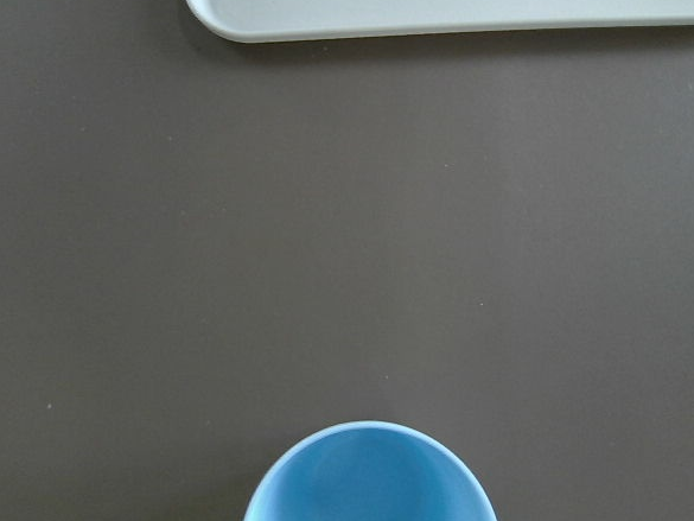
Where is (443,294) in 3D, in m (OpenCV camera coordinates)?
(0.045, 0.016, 0.256)

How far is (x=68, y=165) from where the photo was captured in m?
0.271

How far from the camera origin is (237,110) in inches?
10.79

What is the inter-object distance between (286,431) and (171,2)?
22.5 centimetres

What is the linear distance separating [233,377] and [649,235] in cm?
20.6

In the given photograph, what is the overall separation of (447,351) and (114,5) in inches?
9.69

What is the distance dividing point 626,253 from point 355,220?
128 mm

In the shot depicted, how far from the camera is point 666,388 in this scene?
248 mm

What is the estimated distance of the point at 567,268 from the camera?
258mm

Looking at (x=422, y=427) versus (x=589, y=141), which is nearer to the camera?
(x=422, y=427)

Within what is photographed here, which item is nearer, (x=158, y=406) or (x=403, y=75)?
(x=158, y=406)

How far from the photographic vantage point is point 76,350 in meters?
0.255

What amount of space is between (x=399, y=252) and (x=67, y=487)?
18.4cm

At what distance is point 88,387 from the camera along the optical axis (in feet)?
0.828

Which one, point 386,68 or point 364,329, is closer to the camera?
point 364,329

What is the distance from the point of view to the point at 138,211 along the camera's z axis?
266 mm

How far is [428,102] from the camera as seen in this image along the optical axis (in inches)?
10.75

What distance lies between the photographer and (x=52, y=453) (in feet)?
0.812

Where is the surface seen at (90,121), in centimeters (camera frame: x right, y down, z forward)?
(-12.9, -7.0, 27.5)

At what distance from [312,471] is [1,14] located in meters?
0.282

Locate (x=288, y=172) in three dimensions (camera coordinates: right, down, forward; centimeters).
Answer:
(-2.9, -4.3, 26.8)
